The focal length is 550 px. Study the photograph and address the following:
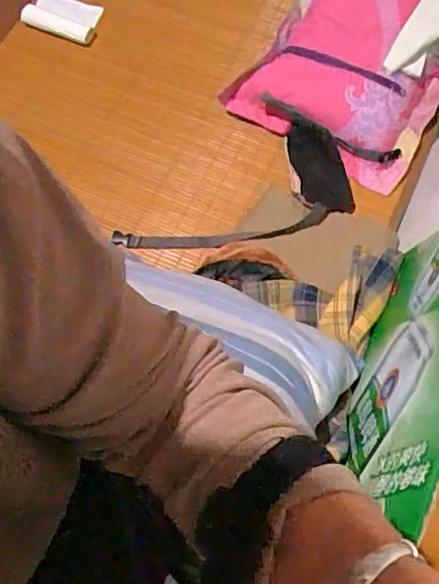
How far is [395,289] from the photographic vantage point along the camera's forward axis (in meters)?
0.771

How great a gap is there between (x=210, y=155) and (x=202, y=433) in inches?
30.00

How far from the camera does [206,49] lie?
1.048 meters

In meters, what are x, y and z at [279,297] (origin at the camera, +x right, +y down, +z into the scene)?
(0.088, 0.008, 0.810)

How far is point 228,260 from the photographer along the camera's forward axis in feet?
2.796

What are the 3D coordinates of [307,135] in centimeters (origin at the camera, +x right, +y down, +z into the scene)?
(15.2, -27.0, 94.1)

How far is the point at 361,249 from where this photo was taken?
826 mm

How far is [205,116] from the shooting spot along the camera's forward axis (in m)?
0.987

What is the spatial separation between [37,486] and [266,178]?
0.754 meters

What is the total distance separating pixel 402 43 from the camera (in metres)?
0.896

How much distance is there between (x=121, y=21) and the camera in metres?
1.062

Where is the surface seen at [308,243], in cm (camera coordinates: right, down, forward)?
(13.6, -7.4, 84.1)

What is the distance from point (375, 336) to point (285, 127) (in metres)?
0.416

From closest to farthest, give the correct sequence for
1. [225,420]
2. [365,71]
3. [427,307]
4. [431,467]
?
[225,420]
[431,467]
[427,307]
[365,71]

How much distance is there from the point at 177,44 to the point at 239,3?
0.169 meters

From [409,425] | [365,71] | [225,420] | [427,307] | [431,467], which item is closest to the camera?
[225,420]

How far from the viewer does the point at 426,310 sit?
0.604 meters

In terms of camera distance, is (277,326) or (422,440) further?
(277,326)

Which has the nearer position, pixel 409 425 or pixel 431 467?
pixel 431 467

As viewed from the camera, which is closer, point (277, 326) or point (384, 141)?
point (277, 326)

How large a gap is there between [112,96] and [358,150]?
46.2 centimetres

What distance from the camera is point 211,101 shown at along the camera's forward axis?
98.6 centimetres
